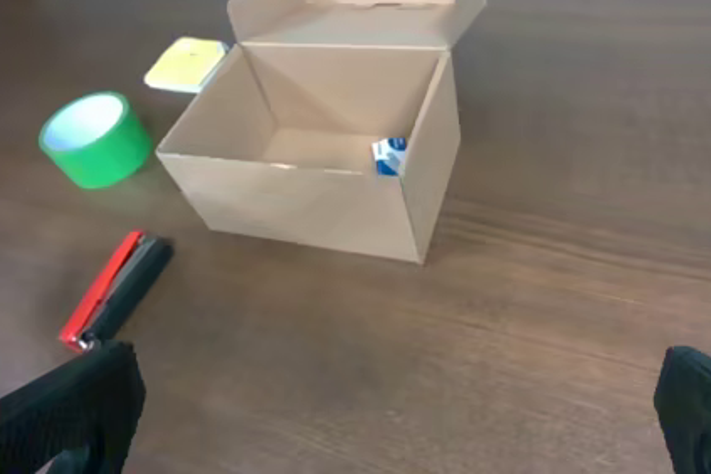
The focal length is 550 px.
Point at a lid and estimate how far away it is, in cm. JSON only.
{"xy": [402, 5], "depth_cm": 54.5}
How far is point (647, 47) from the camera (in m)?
0.538
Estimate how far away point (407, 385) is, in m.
0.353
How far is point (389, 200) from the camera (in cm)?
36.3
